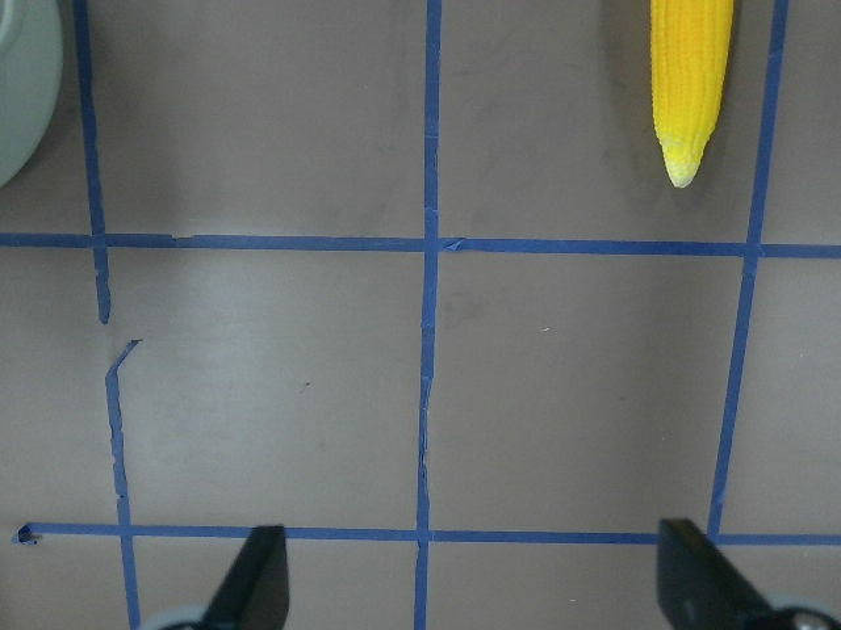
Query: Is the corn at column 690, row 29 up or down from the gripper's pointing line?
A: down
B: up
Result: B
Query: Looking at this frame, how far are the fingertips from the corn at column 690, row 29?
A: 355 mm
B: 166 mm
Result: A
